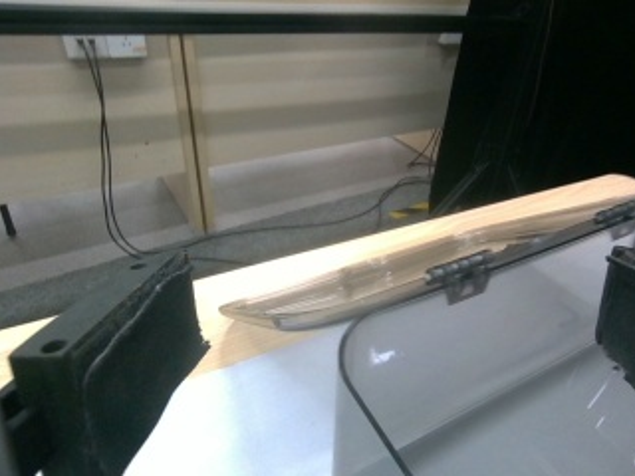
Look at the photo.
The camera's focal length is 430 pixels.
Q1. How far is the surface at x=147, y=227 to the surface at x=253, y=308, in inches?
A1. 53.0in or so.

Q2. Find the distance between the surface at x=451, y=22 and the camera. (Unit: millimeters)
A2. About 1044mm.

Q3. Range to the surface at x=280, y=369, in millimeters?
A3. 232mm or so.

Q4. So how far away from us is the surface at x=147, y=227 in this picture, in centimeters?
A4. Approximately 152.6cm.

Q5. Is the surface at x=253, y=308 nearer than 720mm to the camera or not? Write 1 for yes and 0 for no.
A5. 1

